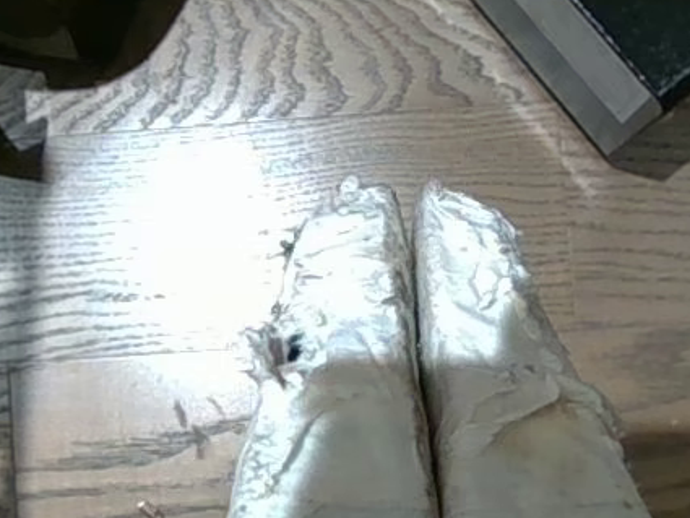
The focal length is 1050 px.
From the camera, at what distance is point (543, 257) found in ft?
1.989

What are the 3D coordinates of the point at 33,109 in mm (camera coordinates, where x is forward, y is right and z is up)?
(627, -188, 90)

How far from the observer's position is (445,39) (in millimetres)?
624

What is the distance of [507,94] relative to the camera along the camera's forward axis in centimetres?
62.0

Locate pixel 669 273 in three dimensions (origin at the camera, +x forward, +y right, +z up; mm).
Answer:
(605, 185, -9)

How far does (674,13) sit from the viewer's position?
0.468 metres

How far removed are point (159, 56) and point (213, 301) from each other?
0.151 metres

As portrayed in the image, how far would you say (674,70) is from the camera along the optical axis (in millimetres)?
466

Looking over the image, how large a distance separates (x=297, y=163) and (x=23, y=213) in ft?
0.547

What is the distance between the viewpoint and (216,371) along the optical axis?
60.9cm

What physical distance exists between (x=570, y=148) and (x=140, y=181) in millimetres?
253

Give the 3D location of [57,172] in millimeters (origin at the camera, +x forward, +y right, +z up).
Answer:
(623, -172, 51)

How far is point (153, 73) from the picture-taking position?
0.627m

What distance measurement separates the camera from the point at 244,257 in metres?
0.615

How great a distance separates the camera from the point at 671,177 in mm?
611

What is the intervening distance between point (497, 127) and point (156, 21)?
0.698ft

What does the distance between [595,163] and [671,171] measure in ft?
0.143
